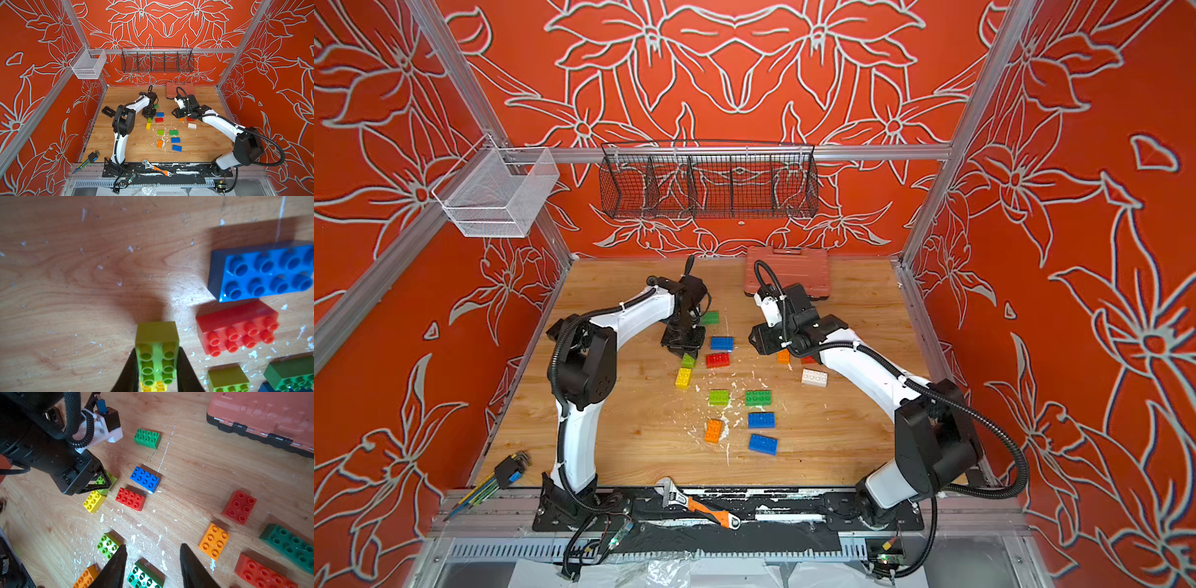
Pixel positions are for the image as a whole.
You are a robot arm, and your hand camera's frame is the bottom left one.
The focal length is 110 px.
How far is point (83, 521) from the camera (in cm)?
29.0
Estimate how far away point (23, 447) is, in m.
0.12
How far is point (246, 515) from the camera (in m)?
0.18
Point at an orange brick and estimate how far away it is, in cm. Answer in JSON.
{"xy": [213, 541], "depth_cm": 18.8}
